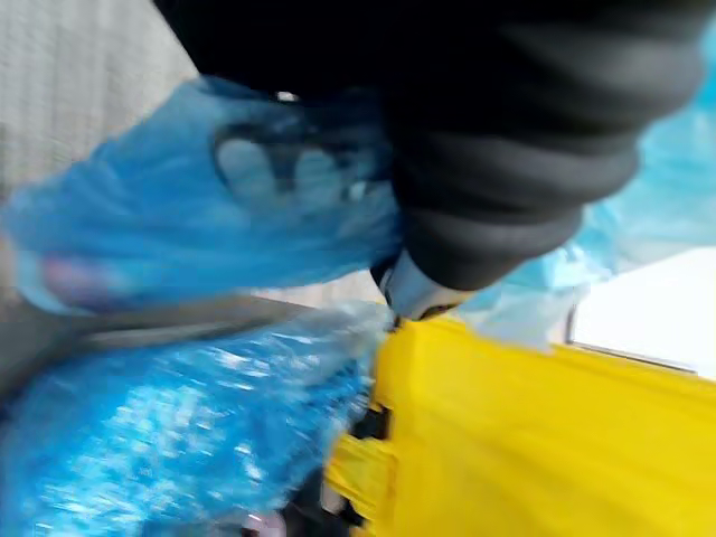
Input: Estimate how far from the lens the bag at (191,229) is. (in meters)
Output: ~0.105 m
Input: how far away is the spot at (100,283) from the camera in this shot
(in meters)
Output: ~0.131 m
Input: Tell me the distance from the viewpoint to the spot at (85,226). (in meters)
Output: ~0.116 m
Input: Depth reading at the spot at (276,238) (meters)?
Output: ~0.101 m
Input: Would the spot at (134,231) be more than 0.2 m from the camera in this shot? (Y/N)
Output: N
